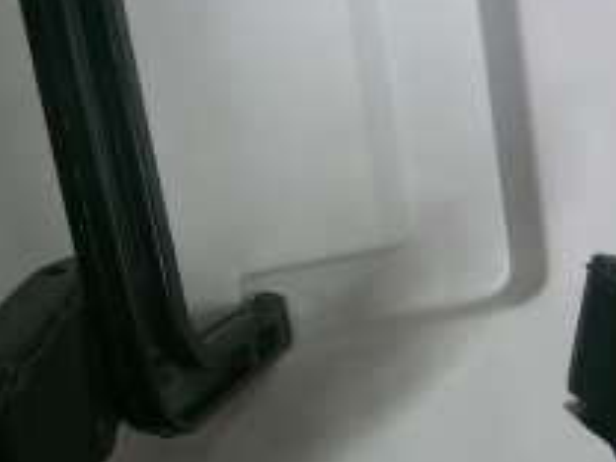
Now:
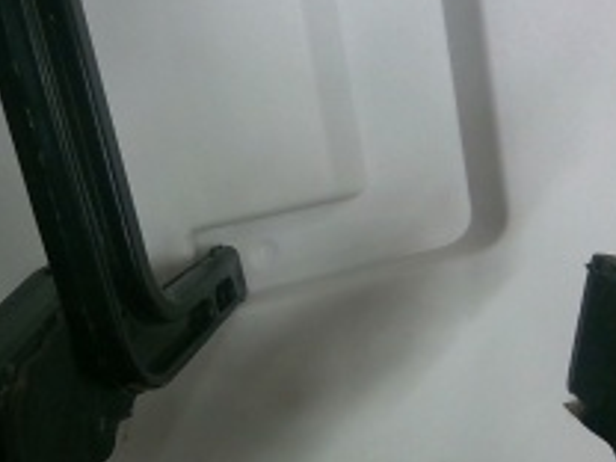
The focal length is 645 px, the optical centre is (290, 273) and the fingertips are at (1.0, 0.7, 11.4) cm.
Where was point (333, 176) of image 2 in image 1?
[379, 225]
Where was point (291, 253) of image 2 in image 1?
[337, 302]
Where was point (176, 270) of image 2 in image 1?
[218, 317]
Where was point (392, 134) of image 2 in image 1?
[435, 180]
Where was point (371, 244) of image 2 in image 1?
[416, 294]
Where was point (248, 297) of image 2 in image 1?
[293, 345]
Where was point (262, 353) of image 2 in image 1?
[302, 401]
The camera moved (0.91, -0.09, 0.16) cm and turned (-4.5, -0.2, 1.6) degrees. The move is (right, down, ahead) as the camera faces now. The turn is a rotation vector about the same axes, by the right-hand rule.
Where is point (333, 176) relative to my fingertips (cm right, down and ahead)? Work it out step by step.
Match in image 1: (379, 225)
Lens distortion: small
Corrected for the turn = (379, 225) rotated by (4.5, 0.2, -1.6) degrees = (380, 171)
Shift in x = 380 - 333 = 47 px
Pixels from centre = 380 - 290 = 90 px
Depth = (focal length * move right - pixels from centre * move ahead) / shift = (645 * 0.91 - 90 * 0.16) / 47 = (586.95 - 14.4) / 47 = 572.55 / 47 = 12.2 cm
Right of the camera = (x - centre x) * depth / focal length = (333 - 290) * 12.2 / 645 = 0.8 cm
Down from the camera = (y - centre y) * depth / focal length = (176 - 273) * 12.2 / 645 = -1.8 cm
Offset = (right, down, depth) - fingertips = (0.8, -1.8, 12.2) - (1.0, 0.7, 11.4) = (-0.2, -2.5, 0.8) cm
Is that point where the fingertips would close? no
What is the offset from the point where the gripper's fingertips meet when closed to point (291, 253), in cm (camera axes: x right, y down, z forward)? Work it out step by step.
Match in image 1: (337, 302)
Lens distortion: small
Corrected for the turn = (337, 302) rotated by (4.5, 0.2, -1.6) degrees = (339, 250)
Shift in x = 339 - 291 = 48 px
Pixels from centre = 339 - 290 = 49 px
Depth = (focal length * move right - pixels from centre * move ahead) / shift = (645 * 0.91 - 49 * 0.16) / 48 = (586.95 - 7.84) / 48 = 579.11 / 48 = 12.1 cm
Right of the camera = (x - centre x) * depth / focal length = (291 - 290) * 12.1 / 645 = 0.0 cm
Down from the camera = (y - centre y) * depth / focal length = (253 - 273) * 12.1 / 645 = -0.4 cm
Offset = (right, down, depth) - fingertips = (0.0, -0.4, 12.1) - (1.0, 0.7, 11.4) = (-1.0, -1.1, 0.7) cm
Is that point where the fingertips would close? maybe
